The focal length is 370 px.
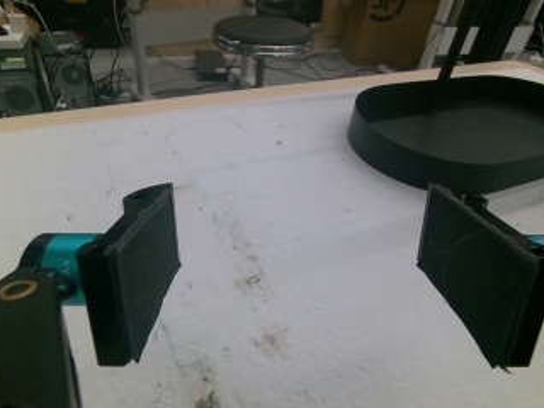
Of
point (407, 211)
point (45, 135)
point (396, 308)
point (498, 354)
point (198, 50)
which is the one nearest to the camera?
point (498, 354)

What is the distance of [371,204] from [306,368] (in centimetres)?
14.1

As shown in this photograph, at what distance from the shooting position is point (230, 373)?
16.8 centimetres

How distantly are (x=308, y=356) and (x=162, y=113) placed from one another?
0.918 ft

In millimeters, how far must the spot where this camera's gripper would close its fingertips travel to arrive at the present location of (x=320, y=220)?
146

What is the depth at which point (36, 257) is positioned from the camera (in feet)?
0.25

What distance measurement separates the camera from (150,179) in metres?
0.28

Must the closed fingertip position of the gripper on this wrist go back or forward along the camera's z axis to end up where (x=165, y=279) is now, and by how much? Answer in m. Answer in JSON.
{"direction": "back", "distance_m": 0.020}

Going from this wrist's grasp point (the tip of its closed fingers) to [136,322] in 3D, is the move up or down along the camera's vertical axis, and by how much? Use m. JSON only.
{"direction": "down", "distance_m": 0.017}

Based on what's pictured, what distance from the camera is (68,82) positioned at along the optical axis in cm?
140.1

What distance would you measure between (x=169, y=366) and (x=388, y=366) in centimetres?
10.3

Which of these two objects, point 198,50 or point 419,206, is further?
point 198,50

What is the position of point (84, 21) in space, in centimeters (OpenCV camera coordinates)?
(-114.1, -111.0, 220.9)

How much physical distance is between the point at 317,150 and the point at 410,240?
0.404ft

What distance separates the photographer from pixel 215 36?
1.12m

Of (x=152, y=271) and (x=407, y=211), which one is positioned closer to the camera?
(x=152, y=271)

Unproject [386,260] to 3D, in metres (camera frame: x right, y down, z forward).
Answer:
(0.072, 0.036, 0.233)

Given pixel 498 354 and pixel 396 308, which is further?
pixel 396 308

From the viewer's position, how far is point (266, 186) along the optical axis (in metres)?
0.28

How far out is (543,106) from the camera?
44.4 cm

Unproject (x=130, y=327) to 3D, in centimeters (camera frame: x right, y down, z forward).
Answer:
(-2.8, 2.5, 7.3)

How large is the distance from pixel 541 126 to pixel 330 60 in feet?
8.07

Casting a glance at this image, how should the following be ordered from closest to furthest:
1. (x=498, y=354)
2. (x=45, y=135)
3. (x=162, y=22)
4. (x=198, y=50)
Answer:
(x=498, y=354)
(x=45, y=135)
(x=162, y=22)
(x=198, y=50)

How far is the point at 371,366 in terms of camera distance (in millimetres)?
176

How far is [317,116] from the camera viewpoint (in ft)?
1.27

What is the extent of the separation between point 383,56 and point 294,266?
2756mm

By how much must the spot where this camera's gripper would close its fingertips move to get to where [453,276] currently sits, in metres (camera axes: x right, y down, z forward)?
(0.038, 0.011, -0.020)
